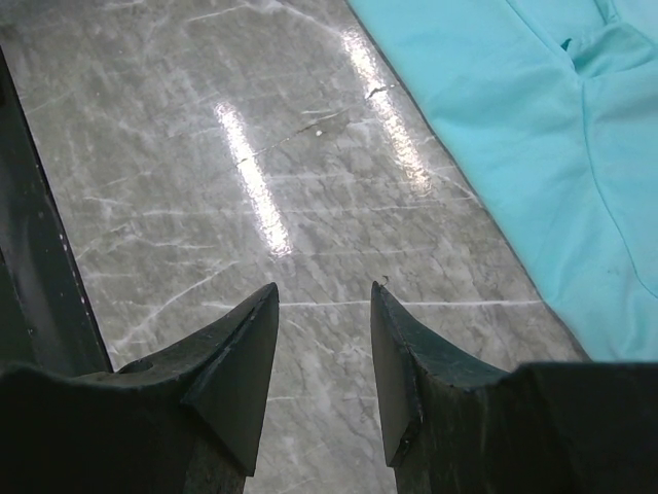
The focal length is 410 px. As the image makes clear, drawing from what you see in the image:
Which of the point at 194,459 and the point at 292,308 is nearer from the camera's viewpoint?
the point at 194,459

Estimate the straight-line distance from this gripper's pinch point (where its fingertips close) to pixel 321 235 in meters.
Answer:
0.181

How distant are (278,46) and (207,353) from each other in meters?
0.321

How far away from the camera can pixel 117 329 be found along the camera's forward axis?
0.360 meters

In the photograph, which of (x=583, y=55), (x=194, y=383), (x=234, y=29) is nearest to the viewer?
(x=194, y=383)

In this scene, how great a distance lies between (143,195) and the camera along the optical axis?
1.182 feet

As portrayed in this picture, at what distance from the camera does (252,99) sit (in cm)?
34.4

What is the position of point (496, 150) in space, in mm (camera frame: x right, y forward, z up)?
(116, 294, 69)

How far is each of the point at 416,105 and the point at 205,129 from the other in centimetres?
18.1

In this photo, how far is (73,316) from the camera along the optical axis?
1.203 feet

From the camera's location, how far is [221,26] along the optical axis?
1.157 ft

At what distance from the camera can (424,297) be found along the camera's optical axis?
311mm

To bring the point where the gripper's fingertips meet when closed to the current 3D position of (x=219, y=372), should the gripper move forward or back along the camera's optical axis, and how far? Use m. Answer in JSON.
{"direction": "back", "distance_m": 0.070}

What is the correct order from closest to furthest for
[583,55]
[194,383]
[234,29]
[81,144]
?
1. [194,383]
2. [583,55]
3. [234,29]
4. [81,144]

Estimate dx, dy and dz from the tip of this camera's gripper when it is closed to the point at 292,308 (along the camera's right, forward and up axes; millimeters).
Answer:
(-31, 181, -33)

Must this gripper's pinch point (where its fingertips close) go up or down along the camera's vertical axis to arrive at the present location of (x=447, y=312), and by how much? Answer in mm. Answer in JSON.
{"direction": "down", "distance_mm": 33}

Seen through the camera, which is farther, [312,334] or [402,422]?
[312,334]

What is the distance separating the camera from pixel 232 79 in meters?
0.348

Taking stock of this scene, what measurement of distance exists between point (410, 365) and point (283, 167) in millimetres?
280

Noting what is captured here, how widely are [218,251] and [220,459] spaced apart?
0.910 ft

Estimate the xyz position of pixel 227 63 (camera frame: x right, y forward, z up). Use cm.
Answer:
(-9.5, 35.0, 15.8)

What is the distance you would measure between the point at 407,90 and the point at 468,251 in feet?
0.445

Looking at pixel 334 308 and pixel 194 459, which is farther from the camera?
pixel 334 308

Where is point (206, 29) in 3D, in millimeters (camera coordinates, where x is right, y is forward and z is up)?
(-116, 355, 191)

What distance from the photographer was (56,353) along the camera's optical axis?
367mm

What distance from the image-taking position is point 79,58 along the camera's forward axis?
0.380 m

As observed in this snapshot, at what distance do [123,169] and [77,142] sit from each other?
0.190ft
